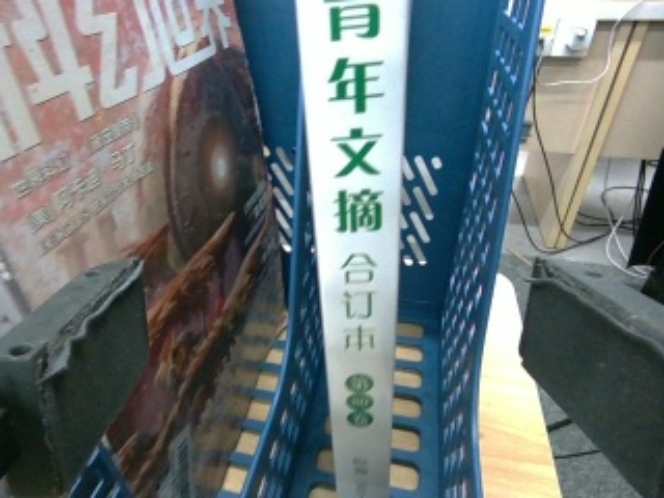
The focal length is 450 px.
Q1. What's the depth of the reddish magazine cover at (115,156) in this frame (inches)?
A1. approximately 5.7 inches

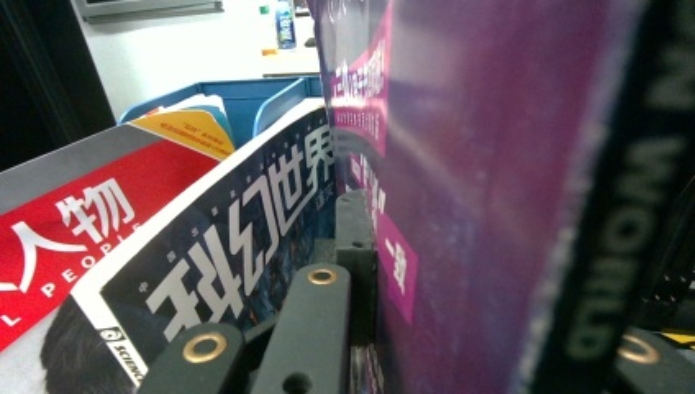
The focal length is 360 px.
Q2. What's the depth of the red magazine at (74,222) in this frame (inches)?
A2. approximately 6.9 inches

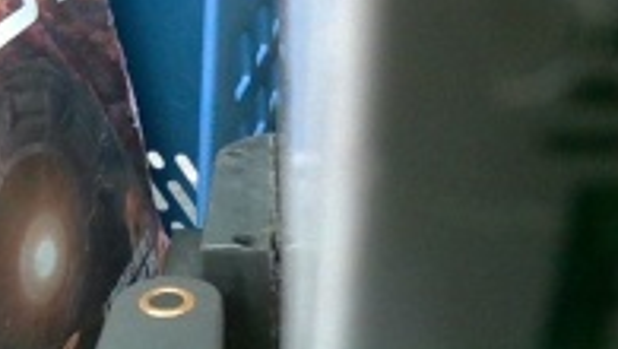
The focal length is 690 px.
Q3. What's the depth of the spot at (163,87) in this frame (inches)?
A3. approximately 9.1 inches

